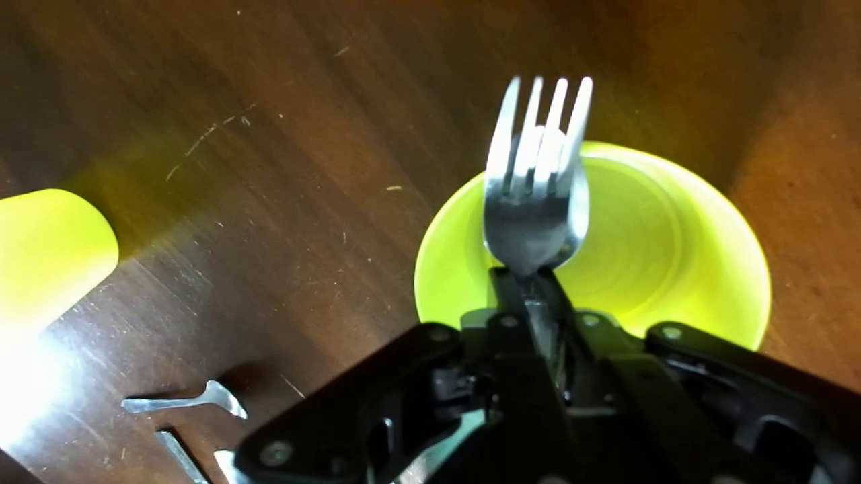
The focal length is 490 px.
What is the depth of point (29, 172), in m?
0.28
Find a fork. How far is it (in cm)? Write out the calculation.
Location: (527, 216)
Opposite edges: (484, 174), (585, 177)
Apparent size = √((585 − 484)² + (177 − 174)²) = 101 px
True size ≈ 3.3 cm
Distance from the camera = focal length × true size / apparent size = 490 × 3.3 / 101 = 16.0 cm
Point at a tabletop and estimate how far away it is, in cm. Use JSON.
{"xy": [315, 175], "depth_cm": 23.0}
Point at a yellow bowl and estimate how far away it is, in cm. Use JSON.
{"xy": [724, 262], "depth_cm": 17.6}
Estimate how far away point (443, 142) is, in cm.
20.7
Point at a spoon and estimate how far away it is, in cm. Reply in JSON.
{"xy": [581, 204], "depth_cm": 16.4}
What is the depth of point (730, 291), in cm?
17.5
